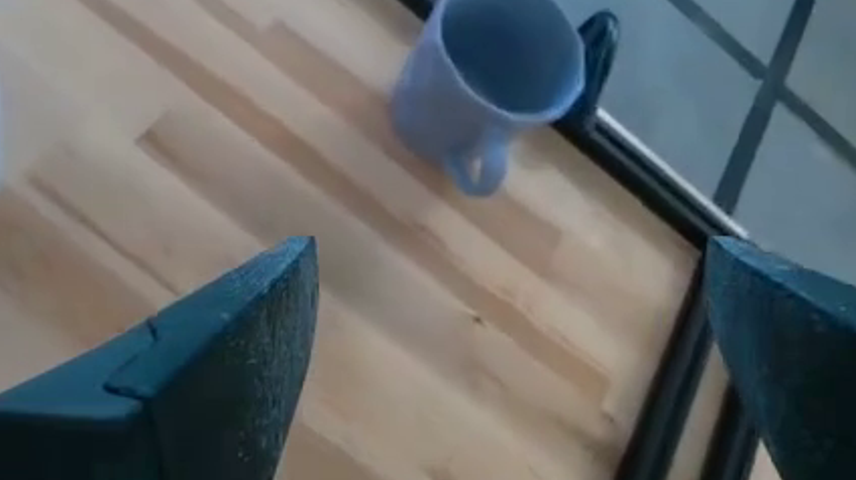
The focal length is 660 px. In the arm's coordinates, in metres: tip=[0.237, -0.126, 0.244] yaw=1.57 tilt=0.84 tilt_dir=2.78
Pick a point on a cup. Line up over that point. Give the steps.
Cup: at (491, 79)
Going straight down, the gripper lands at: (293, 375)
Offset right in the image ~ 0.099 m
Offset up in the image ~ 0.173 m
Image right, in the arm's axes = (cos(yaw), sin(yaw)) = (cos(1.57), sin(1.57)) = (0.001, 1.000)
Image up, in the arm's axes = (-sin(yaw), cos(yaw)) = (-1.000, 0.001)
Move = offset right * image right + offset up * image up = 0.099 * (0.001, 1.000) + 0.173 * (-1.000, 0.001) = (-0.173, 0.099) m
Goal = tip + move = (0.237, -0.126) + (-0.173, 0.099) = (0.064, -0.027) m
Distance to move = sqrt((-0.173)**2 + 0.099**2) = 0.199 m
Lined up before the move (within 0.02 m)? 0.199 >= 0.02, so no
